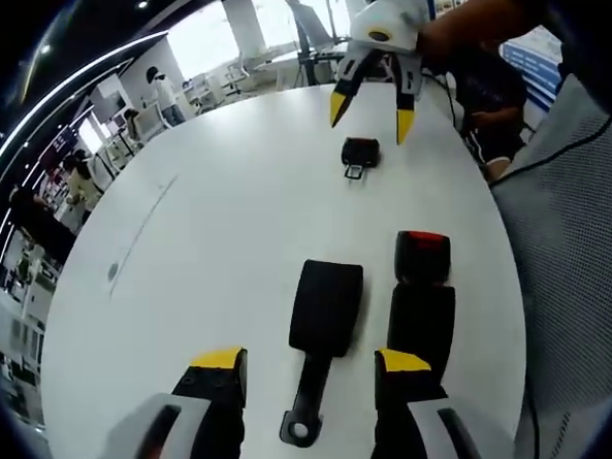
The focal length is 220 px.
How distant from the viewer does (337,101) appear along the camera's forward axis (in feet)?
0.811

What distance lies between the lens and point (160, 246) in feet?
0.944

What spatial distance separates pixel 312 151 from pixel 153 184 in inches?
15.43

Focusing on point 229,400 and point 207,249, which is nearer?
point 229,400

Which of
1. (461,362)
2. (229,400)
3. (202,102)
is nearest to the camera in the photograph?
(229,400)

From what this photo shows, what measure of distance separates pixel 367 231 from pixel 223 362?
0.189m

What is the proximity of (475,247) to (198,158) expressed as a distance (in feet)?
1.707

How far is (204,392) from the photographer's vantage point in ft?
0.187

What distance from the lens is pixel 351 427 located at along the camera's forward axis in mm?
117

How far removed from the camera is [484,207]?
0.211m

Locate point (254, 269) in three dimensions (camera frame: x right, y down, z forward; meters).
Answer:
(-0.055, 0.043, 0.227)

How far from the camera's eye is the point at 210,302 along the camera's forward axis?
213 mm

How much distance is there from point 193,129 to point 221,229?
1.710ft

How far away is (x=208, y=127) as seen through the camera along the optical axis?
21.71 inches

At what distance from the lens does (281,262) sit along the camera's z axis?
22.6 centimetres

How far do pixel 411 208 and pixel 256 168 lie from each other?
24.2 centimetres

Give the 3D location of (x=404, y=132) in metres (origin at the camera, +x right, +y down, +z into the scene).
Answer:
(0.127, -0.129, 0.246)

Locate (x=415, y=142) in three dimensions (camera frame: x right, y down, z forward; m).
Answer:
(0.179, -0.146, 0.309)

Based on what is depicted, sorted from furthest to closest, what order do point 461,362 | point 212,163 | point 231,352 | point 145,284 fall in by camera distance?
point 212,163 → point 145,284 → point 461,362 → point 231,352

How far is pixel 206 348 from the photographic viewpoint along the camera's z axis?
18.1cm

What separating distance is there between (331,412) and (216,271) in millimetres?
191

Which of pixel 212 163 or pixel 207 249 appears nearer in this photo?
pixel 207 249

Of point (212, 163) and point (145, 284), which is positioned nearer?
point (145, 284)
